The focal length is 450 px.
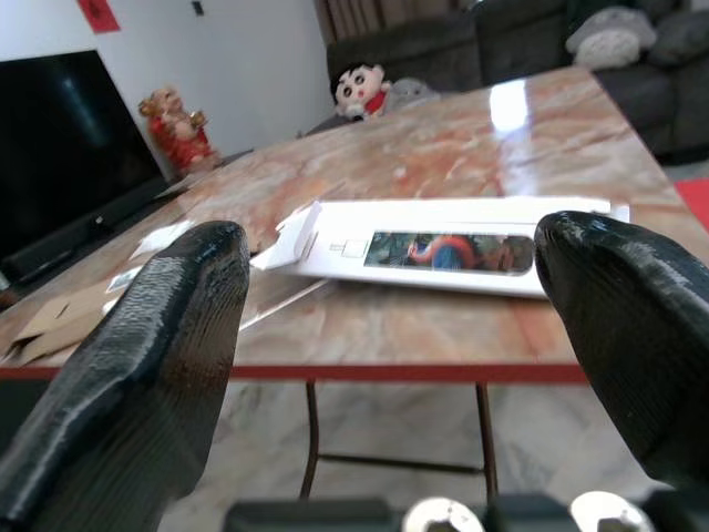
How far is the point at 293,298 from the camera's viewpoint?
0.41 m

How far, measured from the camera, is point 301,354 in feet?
1.11

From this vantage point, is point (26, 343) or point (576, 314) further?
point (26, 343)

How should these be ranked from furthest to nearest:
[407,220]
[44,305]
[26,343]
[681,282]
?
1. [44,305]
2. [26,343]
3. [407,220]
4. [681,282]

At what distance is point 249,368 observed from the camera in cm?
34.7

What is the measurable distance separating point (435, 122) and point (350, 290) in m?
0.56

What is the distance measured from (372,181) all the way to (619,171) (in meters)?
0.32

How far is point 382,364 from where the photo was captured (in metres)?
0.30

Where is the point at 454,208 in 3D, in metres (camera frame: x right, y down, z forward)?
(0.090, -0.044, 0.386)

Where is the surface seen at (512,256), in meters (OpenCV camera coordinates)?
(0.116, -0.002, 0.321)

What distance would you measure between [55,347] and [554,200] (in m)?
0.52

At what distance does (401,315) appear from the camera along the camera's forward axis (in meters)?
0.34

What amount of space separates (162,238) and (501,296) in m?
0.57

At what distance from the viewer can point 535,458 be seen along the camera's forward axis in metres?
0.96

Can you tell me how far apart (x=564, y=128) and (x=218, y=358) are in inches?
24.99

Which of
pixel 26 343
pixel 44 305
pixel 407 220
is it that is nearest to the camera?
pixel 407 220

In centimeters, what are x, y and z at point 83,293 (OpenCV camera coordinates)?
(-36.0, 4.5, 60.3)

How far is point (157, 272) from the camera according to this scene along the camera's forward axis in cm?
6.9

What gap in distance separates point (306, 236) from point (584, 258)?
13.04 inches

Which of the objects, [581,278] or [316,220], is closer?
[581,278]

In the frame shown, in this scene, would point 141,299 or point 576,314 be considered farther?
point 576,314

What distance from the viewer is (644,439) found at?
0.228ft

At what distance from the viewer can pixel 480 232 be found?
345 mm
